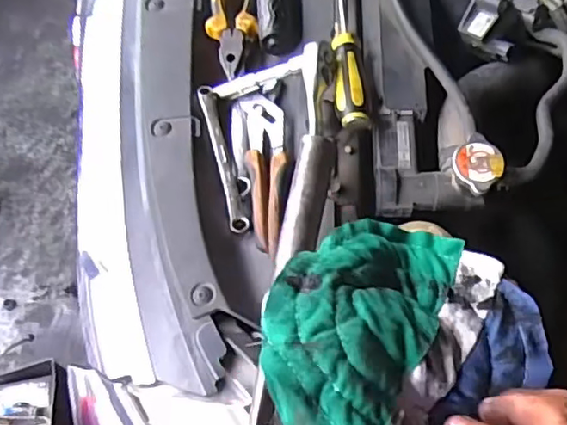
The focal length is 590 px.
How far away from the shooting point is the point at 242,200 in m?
0.572

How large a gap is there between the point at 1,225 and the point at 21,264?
0.134 metres

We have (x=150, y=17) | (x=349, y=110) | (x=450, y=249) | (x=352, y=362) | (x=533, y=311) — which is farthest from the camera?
(x=150, y=17)

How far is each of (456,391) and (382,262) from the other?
0.091 meters

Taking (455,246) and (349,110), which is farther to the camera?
(349,110)

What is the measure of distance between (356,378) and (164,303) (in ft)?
0.874

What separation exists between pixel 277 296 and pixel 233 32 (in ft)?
1.275

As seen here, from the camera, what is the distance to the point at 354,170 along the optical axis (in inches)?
21.95

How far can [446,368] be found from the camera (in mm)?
333

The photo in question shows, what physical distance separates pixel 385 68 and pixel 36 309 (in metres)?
1.441

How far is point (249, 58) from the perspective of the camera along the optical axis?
0.644 meters

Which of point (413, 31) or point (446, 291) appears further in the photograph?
point (413, 31)

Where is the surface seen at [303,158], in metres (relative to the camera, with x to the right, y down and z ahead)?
(0.019, -0.046, 0.511)

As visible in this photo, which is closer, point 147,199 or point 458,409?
point 458,409

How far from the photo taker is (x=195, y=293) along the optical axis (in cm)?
52.3

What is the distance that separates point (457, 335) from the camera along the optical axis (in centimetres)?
34.7

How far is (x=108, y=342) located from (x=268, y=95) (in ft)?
0.918

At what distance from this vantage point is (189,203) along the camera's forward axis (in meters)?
0.562

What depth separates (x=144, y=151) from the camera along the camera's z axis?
23.75 inches

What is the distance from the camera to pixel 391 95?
0.554 metres

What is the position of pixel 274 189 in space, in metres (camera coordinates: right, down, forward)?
(-0.006, -0.021, 0.555)

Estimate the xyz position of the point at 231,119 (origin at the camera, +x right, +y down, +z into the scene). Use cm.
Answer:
(-5.0, -9.5, 62.5)

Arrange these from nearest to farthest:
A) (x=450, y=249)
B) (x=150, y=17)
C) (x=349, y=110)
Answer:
(x=450, y=249)
(x=349, y=110)
(x=150, y=17)
